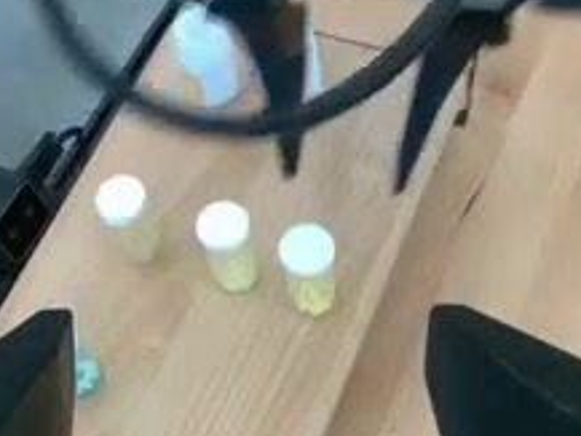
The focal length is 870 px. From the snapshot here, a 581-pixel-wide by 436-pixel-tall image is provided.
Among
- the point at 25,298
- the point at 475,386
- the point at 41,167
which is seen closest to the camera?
the point at 475,386

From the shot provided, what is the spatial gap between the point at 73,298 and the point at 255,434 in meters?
0.132

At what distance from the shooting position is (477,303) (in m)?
0.517

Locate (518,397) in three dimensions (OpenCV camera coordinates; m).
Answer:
(0.022, 0.018, 0.089)

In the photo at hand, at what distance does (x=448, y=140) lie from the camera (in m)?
0.573

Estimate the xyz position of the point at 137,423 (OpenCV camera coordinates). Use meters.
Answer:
(-0.081, 0.108, 0.450)

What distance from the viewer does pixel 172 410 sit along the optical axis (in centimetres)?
45.2

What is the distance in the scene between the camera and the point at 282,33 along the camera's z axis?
0.335 metres

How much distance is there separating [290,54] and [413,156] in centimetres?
6.3

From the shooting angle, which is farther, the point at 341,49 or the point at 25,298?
the point at 341,49

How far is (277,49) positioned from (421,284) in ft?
0.755

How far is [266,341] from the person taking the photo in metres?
0.468

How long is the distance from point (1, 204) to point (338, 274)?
0.208 meters

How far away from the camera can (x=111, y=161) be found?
530mm

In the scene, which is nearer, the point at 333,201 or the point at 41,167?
the point at 333,201

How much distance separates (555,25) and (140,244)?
0.329 metres

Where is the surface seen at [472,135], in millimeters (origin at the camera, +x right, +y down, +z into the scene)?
(115, -54, 573)

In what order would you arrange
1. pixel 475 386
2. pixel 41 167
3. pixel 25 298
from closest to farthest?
pixel 475 386, pixel 25 298, pixel 41 167

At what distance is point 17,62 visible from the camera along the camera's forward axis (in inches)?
70.96

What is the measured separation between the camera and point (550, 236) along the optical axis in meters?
0.535

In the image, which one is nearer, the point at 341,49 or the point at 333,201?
the point at 333,201

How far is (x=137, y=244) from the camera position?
0.475 metres

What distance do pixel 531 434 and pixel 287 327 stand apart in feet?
1.265
